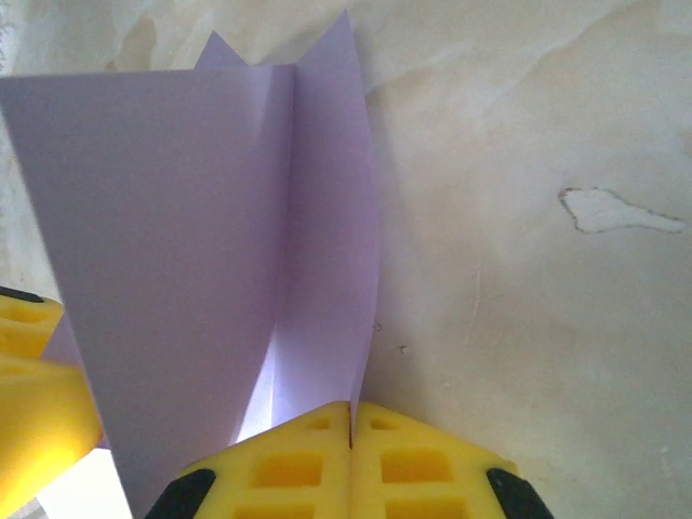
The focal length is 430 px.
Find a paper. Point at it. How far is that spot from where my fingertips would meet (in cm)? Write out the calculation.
Where the fingertips would meet: pixel (349, 424), depth ≈ 9.3 cm
Paper: pixel (205, 205), depth ≈ 7.7 cm
Ahead = object depth − fingertip depth = 7.7 − 9.3 = -1.6 cm
Right of the fingertips ≈ -2.6 cm
Down from the fingertips ≈ -4.6 cm
Total distance = √(ahead² + right² + down²) = √((-1.6)² + (-2.6)² + (-4.6)²) = 5.5 cm
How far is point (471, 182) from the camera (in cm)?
7.8
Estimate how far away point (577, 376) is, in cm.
6.8
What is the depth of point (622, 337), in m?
0.065
